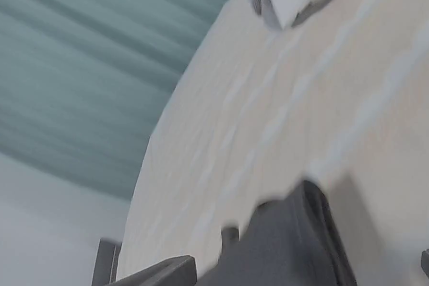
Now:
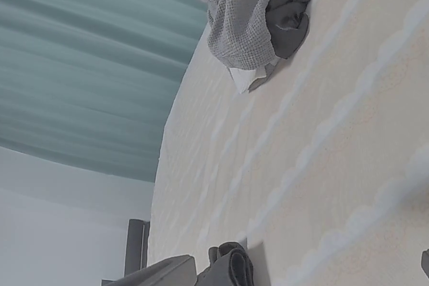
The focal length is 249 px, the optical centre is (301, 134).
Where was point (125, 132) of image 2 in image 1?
[106, 143]
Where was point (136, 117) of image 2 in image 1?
[120, 128]
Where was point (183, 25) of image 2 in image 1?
[182, 34]
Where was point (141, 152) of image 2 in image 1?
[121, 167]
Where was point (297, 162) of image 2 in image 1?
[412, 39]
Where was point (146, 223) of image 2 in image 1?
[118, 246]
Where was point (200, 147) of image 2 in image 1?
[203, 125]
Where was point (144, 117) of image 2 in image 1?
[129, 129]
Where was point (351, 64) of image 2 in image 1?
out of view
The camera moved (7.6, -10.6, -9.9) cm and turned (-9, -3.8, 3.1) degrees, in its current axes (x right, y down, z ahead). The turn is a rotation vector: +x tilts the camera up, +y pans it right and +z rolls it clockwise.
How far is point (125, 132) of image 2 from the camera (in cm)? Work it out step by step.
Same point in image 1: (106, 143)
Lens distortion: too large to triangulate
Depth ≈ 194.7 cm
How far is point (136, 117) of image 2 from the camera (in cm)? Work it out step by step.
Same point in image 1: (120, 128)
Lens distortion: too large to triangulate
Depth ≈ 186.7 cm
